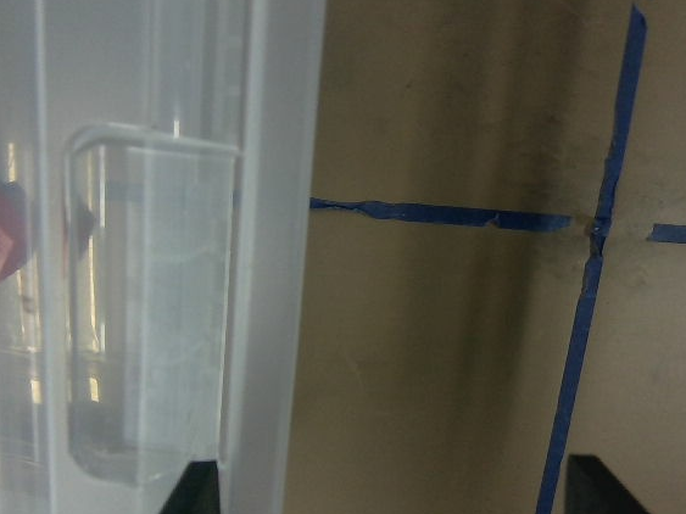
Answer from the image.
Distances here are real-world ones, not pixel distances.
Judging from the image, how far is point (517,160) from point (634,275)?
Approx. 9.6 centimeters.
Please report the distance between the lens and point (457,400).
Approx. 33.5 centimeters.
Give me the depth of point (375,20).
Approx. 28.8 centimeters.
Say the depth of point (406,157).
Approx. 30.3 centimeters.
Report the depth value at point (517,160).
Approx. 30.2 centimeters.
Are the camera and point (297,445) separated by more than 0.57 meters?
Nope.
